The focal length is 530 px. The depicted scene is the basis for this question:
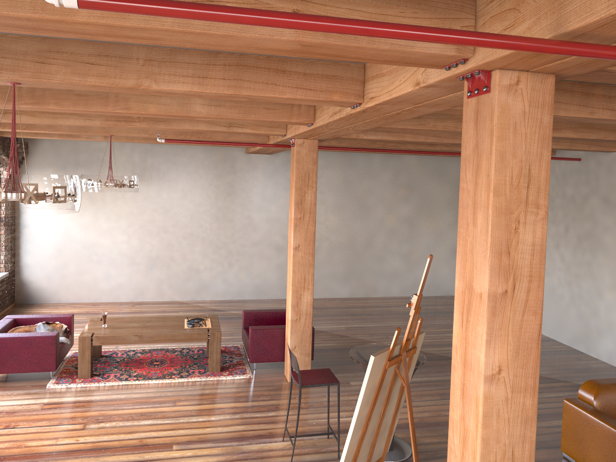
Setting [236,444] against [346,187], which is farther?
[346,187]

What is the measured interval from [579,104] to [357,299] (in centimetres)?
809

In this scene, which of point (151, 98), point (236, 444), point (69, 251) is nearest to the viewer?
point (151, 98)

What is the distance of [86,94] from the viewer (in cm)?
468

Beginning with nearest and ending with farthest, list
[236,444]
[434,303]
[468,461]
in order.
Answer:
1. [468,461]
2. [236,444]
3. [434,303]

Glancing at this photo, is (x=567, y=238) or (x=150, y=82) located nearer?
(x=150, y=82)

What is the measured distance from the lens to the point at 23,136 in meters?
8.59

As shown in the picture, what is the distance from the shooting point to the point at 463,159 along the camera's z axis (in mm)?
2589

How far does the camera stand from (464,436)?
2533 millimetres

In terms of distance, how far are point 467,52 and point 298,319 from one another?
4.98m

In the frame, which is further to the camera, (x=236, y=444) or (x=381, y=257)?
(x=381, y=257)

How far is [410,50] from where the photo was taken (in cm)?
223

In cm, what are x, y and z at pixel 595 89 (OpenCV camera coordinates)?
(222, -90, 413)

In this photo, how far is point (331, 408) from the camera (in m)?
6.02

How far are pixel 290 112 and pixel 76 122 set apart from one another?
264cm

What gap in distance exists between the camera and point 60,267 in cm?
1045

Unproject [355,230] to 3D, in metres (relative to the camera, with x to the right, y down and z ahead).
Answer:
(1.04, 0.52, 11.76)

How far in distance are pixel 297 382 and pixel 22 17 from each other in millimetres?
3869

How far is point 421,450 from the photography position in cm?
515

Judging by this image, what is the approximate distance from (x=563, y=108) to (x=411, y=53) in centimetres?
236

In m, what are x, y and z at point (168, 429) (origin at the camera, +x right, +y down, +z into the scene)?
(-1.41, 2.26, 5.40)

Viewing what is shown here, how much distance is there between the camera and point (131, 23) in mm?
1976

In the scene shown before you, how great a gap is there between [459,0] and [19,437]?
5463 mm
